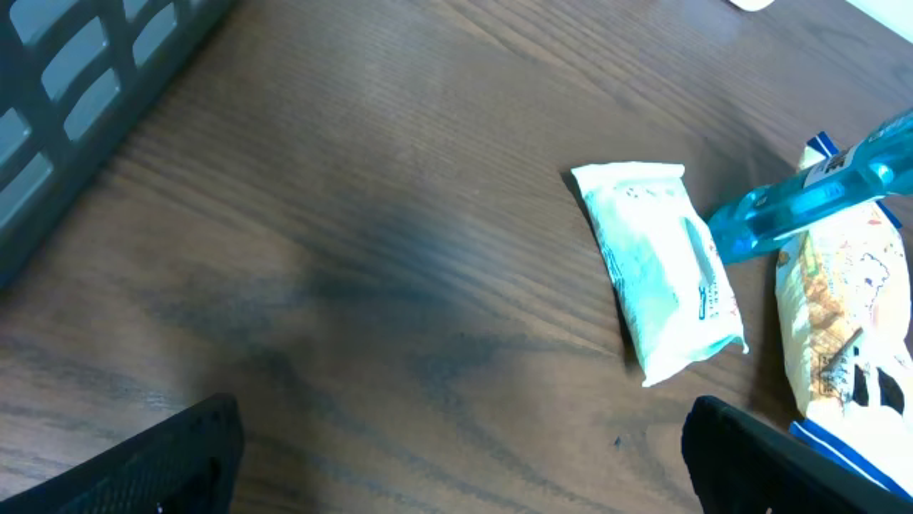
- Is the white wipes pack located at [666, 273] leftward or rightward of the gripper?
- right
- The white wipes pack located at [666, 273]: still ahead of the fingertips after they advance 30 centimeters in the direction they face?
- nope
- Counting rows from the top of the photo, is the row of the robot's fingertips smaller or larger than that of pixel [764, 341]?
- larger
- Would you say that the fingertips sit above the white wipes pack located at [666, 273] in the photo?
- nope
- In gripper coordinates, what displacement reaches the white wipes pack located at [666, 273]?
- right: 10.5 centimeters; down: 3.7 centimeters; forward: 13.6 centimeters
